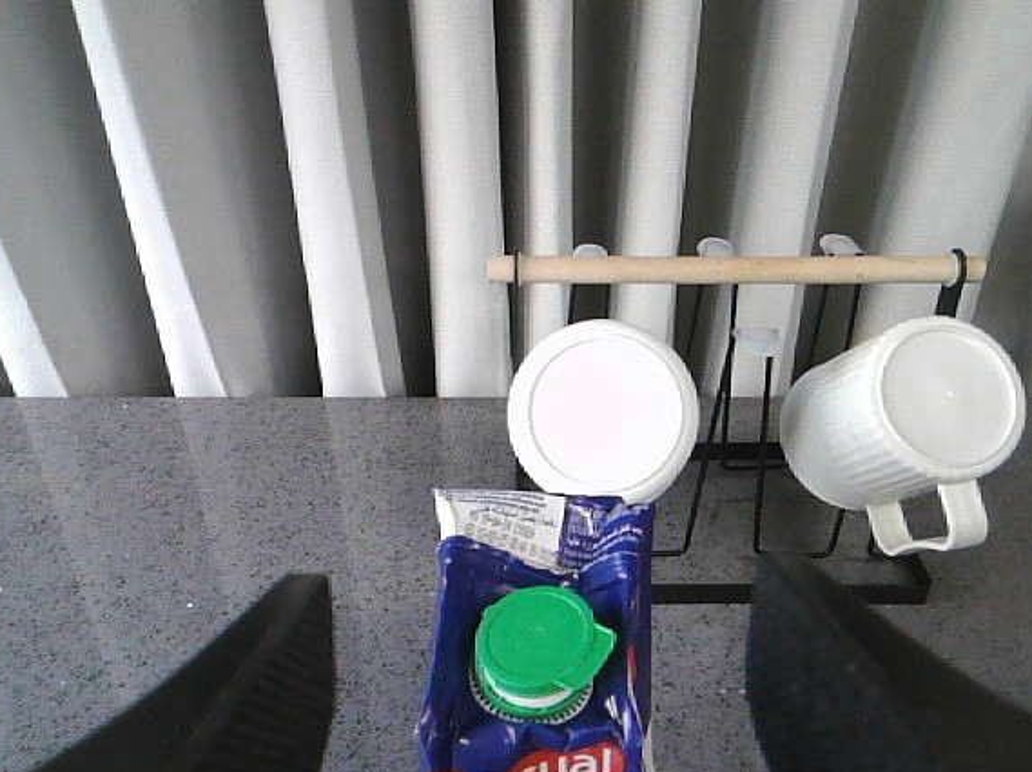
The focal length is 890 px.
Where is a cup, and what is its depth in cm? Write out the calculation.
Position in the image: (916, 412)
Opposite edges: (863, 342), (970, 546)
Size in pixels = √((970 - 863)² + (546 - 342)²) = 230 px
Real size ≈ 10.1 cm
Depth = focal length · real size / size in pixels = 890 · 10.1 / 230 = 39.1 cm
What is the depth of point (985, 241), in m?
0.575
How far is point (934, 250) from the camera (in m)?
0.588
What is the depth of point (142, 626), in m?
0.472
